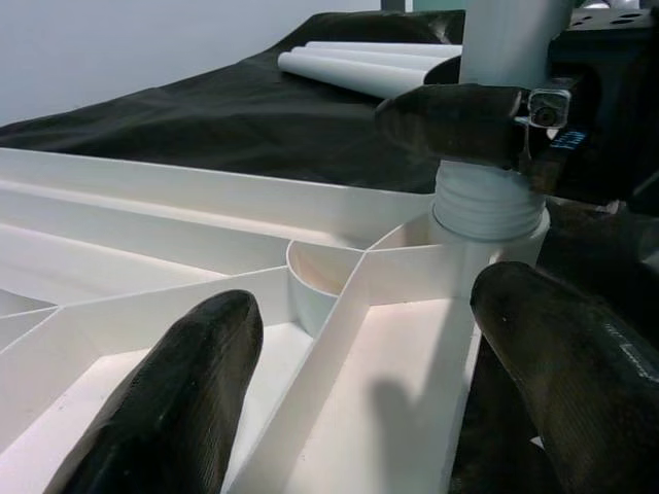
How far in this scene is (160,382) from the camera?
0.209 ft

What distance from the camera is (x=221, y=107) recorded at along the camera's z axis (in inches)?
19.08

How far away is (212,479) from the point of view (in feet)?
0.230

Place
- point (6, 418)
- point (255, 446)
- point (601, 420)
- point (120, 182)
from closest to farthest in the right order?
point (601, 420) → point (255, 446) → point (6, 418) → point (120, 182)

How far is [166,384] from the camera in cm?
6.3

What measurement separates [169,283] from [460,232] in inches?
6.14

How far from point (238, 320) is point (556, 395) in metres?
0.062

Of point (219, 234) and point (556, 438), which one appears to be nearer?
point (556, 438)

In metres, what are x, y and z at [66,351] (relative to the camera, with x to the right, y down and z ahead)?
(-0.118, 0.045, 0.182)

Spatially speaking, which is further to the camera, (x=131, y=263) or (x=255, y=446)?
(x=131, y=263)

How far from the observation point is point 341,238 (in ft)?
0.803

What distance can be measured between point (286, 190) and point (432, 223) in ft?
0.302

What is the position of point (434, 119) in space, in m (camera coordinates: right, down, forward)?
(0.036, -0.047, 0.152)

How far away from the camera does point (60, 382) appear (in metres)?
0.177

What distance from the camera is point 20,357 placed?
0.168 meters

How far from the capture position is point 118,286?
235 mm

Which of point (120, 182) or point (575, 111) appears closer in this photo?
point (575, 111)

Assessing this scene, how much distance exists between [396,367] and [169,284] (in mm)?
134

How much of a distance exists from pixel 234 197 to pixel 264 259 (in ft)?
0.227

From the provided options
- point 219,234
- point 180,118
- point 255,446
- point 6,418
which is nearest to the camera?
point 255,446

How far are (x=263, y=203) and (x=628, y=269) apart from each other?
0.200 metres

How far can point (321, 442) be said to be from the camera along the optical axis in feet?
0.483

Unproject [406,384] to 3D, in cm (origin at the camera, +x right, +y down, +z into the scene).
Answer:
(2.7, 5.2, 16.2)
